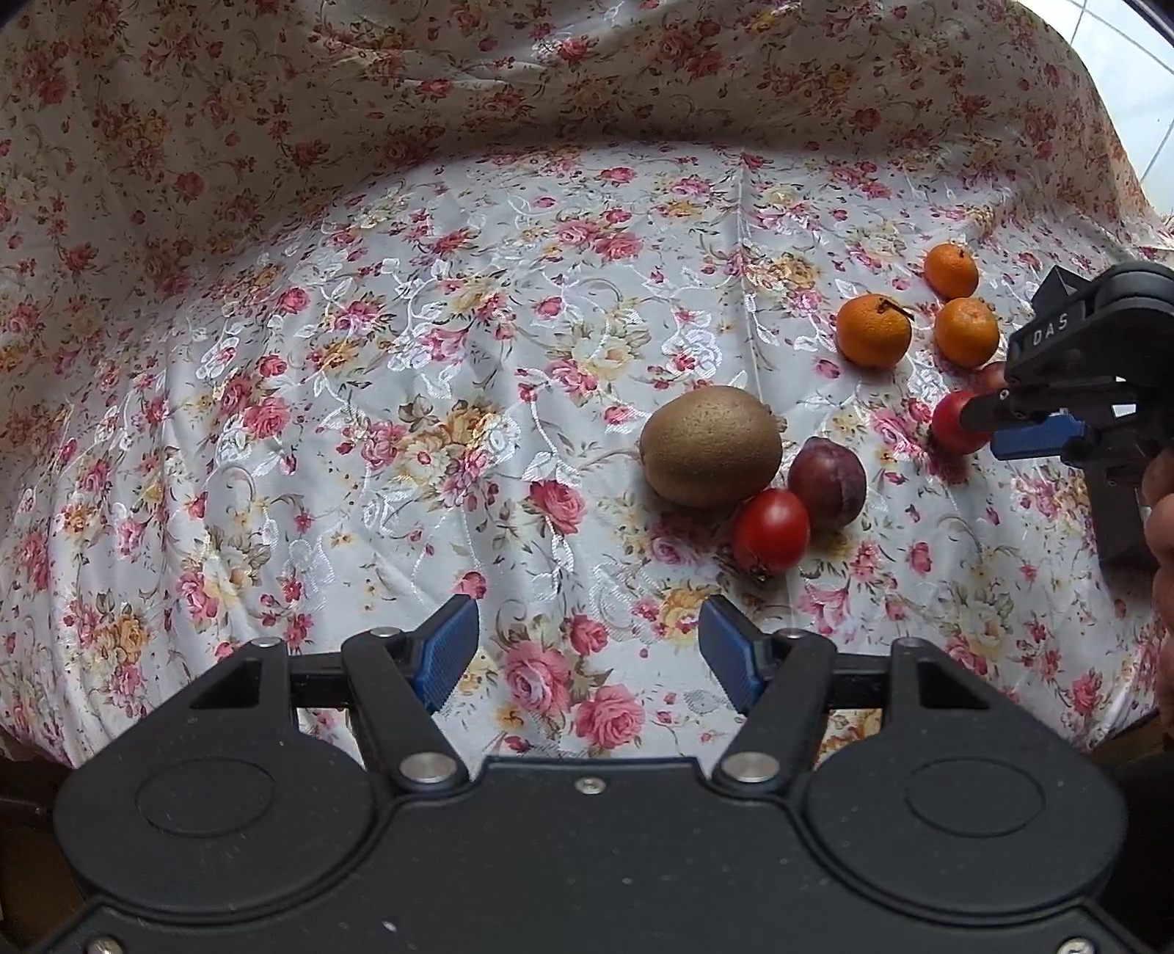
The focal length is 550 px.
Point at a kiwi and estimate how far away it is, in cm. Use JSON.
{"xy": [711, 448], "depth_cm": 20.6}
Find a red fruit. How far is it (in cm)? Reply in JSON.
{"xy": [772, 528], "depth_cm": 20.3}
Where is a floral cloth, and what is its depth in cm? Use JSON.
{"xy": [356, 289], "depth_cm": 30.5}
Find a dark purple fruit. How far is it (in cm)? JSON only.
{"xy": [825, 478], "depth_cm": 21.2}
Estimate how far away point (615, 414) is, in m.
0.257
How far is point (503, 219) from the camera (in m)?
0.328
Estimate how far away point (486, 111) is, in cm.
35.5
